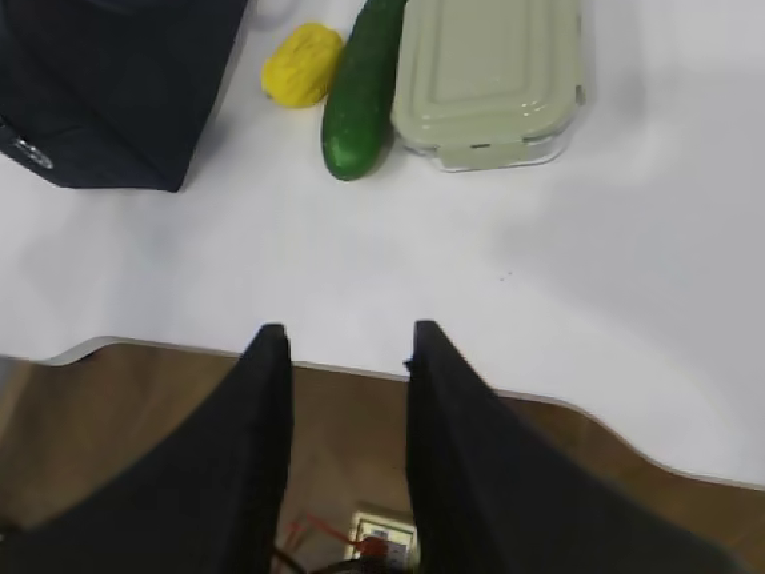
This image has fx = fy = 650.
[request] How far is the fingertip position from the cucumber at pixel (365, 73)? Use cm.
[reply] 33.5 centimetres
